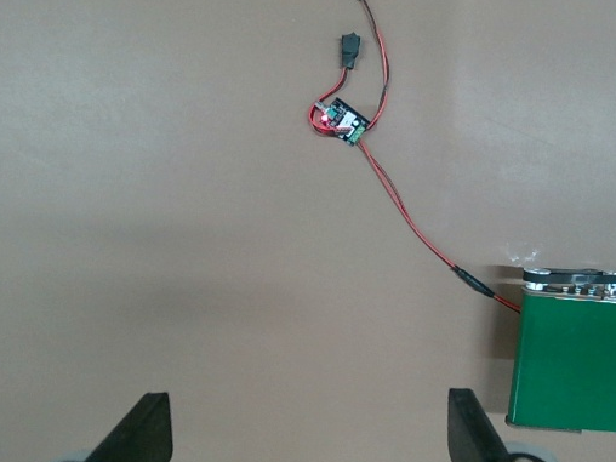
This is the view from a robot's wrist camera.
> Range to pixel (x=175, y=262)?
Around 0.588 m
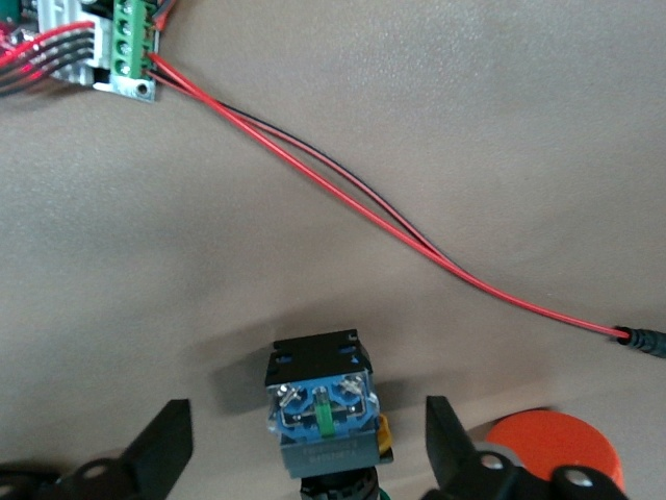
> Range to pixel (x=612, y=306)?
Around 0.156 m
